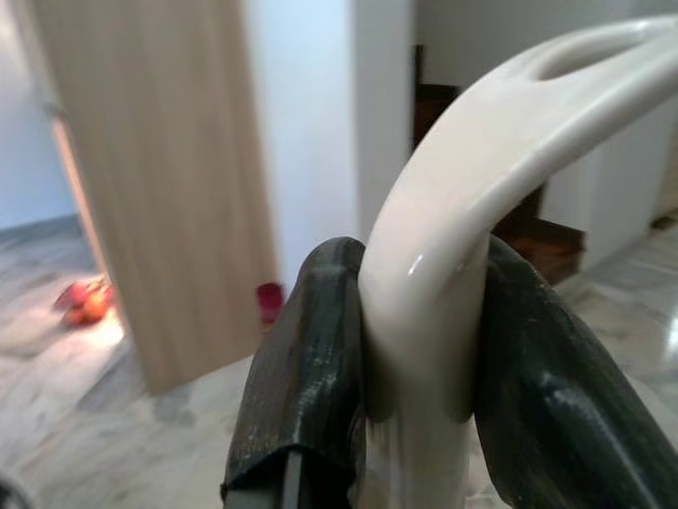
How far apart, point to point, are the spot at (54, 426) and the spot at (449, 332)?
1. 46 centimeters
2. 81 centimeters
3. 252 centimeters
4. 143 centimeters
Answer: 4.
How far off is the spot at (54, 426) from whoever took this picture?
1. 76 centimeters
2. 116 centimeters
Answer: 2.
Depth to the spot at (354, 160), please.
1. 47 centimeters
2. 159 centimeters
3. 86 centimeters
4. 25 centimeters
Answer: 3.
